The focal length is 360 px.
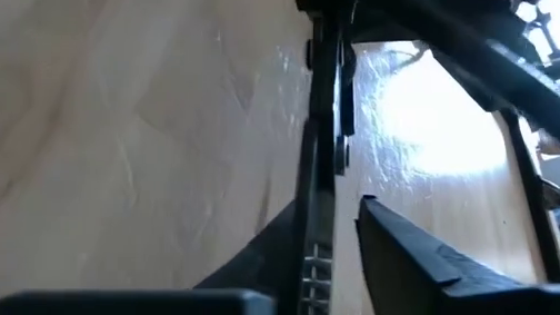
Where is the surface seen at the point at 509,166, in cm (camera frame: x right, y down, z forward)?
(33.8, 1.3, 50.6)

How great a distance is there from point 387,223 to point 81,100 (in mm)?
96

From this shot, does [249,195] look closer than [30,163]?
No

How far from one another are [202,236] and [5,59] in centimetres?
7.7

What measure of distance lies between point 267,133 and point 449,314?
122 millimetres

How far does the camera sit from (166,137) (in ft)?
0.42

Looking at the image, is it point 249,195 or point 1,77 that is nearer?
point 1,77

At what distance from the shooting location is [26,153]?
99 mm

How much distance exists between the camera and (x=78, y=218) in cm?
10.2

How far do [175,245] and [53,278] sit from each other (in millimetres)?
34

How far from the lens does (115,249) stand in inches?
4.17

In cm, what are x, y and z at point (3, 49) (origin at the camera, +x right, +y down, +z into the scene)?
(-7.6, -3.0, 10.3)

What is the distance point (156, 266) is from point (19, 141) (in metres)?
0.05

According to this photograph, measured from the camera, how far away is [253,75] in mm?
172

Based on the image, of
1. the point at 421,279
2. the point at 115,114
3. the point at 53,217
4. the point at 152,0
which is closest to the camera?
the point at 421,279

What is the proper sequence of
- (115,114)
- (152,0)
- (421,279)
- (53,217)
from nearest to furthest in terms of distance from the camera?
(421,279) < (53,217) < (115,114) < (152,0)

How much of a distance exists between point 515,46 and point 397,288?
0.12m

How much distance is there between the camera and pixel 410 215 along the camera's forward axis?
23.9cm

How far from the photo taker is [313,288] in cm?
8.2

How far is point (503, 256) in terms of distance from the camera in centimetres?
35.3

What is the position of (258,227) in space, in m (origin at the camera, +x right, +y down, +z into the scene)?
(-0.008, 0.028, 0.145)

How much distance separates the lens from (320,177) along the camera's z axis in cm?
9.4

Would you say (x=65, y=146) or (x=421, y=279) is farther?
(x=65, y=146)
